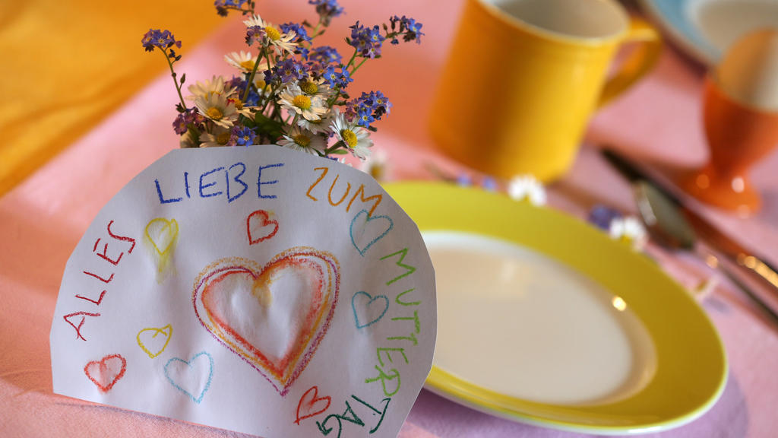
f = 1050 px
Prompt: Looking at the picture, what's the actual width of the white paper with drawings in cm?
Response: About 12.3 centimetres.

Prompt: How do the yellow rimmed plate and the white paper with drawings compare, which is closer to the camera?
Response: The white paper with drawings.

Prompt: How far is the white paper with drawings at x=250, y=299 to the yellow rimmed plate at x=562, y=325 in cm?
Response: It comes to 15.0 centimetres.

